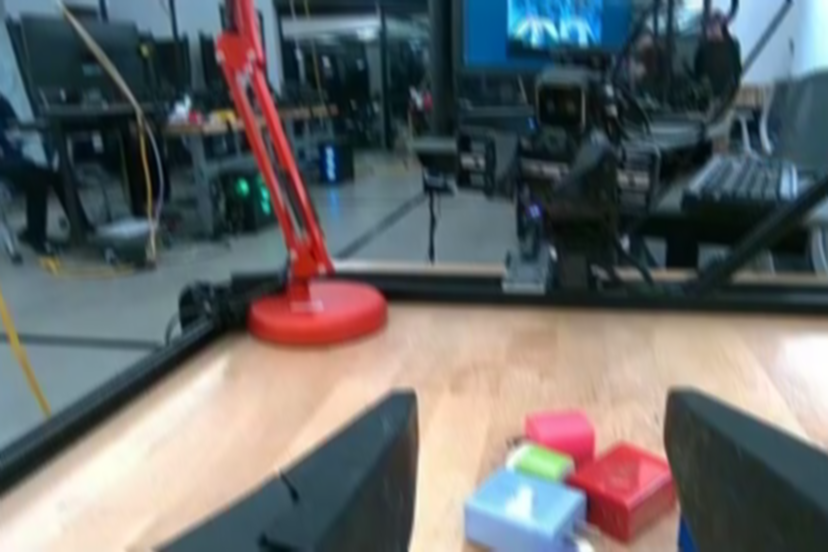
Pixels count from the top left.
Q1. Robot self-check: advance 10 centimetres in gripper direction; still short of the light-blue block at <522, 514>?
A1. Yes.

